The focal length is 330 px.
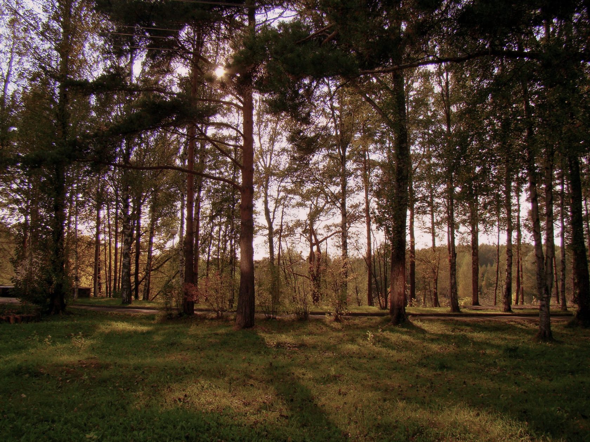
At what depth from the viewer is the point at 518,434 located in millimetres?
4188

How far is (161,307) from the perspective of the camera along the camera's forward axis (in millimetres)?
12828

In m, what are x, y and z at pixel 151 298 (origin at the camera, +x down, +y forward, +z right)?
(7.17, 30.58, -13.29)

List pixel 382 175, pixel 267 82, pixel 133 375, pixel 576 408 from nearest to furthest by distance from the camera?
pixel 576 408 → pixel 133 375 → pixel 267 82 → pixel 382 175

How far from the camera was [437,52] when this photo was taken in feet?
24.8

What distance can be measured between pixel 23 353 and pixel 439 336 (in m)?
10.8

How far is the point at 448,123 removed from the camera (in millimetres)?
14953

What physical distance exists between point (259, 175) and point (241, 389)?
17.0 m

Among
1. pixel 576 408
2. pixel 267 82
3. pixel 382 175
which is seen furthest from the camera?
pixel 382 175

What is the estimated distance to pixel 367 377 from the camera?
6.58 meters

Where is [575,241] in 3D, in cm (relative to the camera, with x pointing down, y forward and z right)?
(71, 1145, 971)

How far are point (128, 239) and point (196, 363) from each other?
1317 cm

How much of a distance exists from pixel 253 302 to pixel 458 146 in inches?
306

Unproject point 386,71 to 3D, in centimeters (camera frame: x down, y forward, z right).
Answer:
(-333, 732, 202)

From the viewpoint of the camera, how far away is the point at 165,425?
4.23m

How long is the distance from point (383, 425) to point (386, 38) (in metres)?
7.03

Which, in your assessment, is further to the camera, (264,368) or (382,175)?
(382,175)

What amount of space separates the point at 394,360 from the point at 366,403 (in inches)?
114

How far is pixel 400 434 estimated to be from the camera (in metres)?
4.24

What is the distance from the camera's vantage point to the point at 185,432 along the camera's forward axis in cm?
409

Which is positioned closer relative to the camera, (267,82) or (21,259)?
(267,82)

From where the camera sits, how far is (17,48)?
14.6 meters

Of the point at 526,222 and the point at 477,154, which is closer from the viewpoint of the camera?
the point at 477,154
